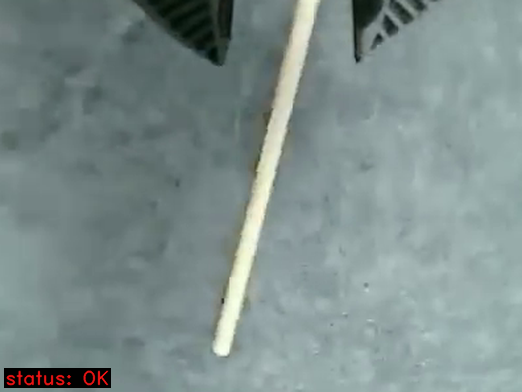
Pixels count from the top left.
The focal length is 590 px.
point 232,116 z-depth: 17.8 centimeters
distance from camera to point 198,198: 18.3 centimeters
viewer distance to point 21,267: 18.5 centimeters
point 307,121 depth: 18.0 centimeters
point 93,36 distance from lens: 17.1 centimeters
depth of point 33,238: 18.3 centimeters
